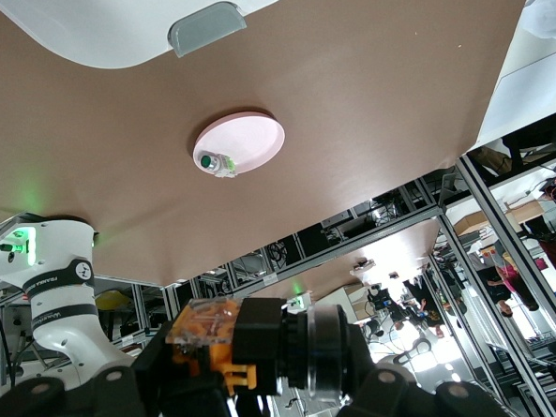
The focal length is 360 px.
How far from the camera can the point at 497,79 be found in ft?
2.684

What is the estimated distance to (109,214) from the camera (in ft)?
2.605

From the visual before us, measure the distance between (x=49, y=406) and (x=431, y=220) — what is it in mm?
1977

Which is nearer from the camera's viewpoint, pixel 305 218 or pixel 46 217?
pixel 46 217

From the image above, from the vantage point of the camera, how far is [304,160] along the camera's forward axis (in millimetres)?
862

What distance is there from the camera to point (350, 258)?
6.717 ft

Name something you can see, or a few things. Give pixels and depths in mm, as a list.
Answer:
- orange switch (211, 345): 127 mm

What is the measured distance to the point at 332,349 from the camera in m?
0.125

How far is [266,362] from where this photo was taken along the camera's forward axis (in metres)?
0.124

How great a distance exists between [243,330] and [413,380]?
0.194 feet

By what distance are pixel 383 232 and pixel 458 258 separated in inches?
15.17

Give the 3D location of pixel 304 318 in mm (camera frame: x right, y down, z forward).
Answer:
(10, 42, 137)

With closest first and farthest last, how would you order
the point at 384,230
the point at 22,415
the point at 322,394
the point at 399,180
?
the point at 22,415 < the point at 322,394 < the point at 399,180 < the point at 384,230

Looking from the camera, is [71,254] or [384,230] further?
[384,230]

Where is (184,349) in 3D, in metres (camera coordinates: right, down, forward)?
(-0.035, 0.052, 0.134)

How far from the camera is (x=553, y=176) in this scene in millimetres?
1859

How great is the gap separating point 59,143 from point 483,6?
72.3 centimetres

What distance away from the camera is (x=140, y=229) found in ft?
2.961
